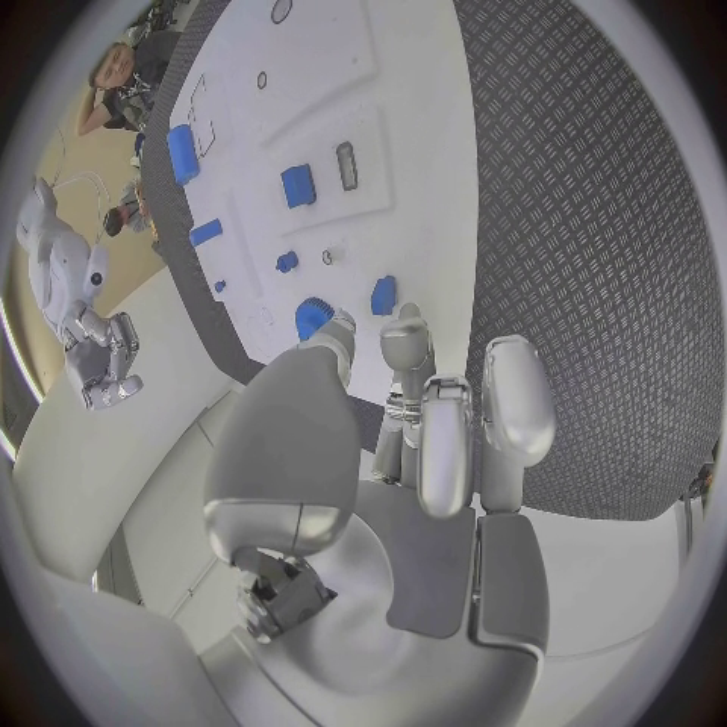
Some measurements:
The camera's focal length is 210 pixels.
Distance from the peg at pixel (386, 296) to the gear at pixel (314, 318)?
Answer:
7.8cm
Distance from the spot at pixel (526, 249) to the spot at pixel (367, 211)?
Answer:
10.1cm
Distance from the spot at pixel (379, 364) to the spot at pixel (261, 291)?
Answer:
15.8cm
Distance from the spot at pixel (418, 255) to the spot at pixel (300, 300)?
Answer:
12.5cm
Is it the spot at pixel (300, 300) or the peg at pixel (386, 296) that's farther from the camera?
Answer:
the spot at pixel (300, 300)
